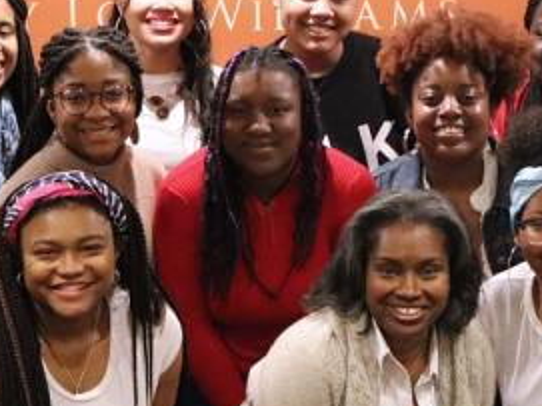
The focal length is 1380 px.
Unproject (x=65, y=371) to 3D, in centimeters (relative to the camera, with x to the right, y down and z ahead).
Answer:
(-37, 30, 253)

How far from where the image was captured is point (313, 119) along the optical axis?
2979mm

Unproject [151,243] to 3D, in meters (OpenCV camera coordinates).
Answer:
(-0.26, 0.09, 2.99)

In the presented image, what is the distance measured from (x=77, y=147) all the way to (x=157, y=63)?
50cm

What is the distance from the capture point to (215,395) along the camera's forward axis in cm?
290

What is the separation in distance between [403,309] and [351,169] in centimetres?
52

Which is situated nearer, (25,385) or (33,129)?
(25,385)

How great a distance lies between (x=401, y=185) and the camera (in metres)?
3.02

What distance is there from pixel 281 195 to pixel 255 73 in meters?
0.26

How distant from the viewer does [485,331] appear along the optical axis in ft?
8.89

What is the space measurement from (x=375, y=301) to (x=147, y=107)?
99 centimetres

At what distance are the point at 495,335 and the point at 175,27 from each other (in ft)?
3.77

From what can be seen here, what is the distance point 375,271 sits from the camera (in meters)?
2.59

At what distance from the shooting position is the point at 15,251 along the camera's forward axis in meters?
2.51

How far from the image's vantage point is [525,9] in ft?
12.6

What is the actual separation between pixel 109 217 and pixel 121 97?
445 millimetres

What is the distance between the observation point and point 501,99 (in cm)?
313

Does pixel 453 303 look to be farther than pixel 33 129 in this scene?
No

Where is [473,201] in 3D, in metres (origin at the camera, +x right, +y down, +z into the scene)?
(0.44, 0.00, 2.98)

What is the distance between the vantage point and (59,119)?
9.65 ft
